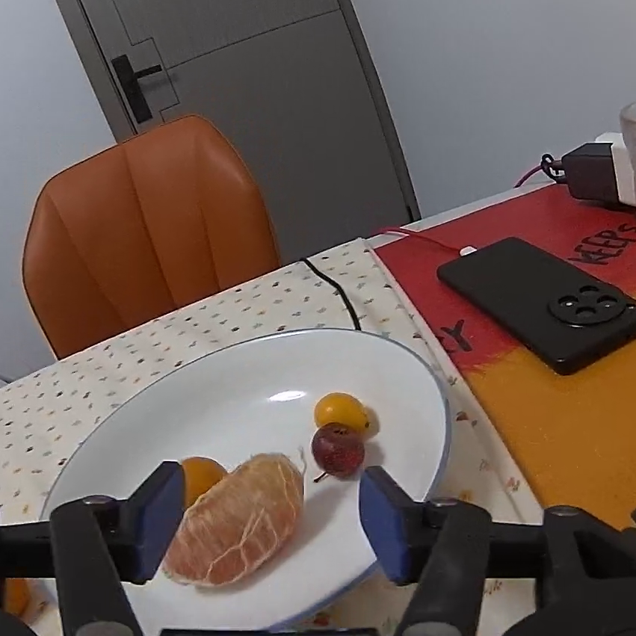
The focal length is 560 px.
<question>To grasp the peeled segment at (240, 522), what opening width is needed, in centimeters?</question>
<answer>4.1 cm</answer>
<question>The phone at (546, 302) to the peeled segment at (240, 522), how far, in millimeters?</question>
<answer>229 mm</answer>
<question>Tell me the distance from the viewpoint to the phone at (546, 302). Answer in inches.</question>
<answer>12.5 in</answer>
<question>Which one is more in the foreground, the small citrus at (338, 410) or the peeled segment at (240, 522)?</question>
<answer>The peeled segment</answer>
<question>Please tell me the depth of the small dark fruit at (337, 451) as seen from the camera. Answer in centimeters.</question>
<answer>25.6 cm</answer>
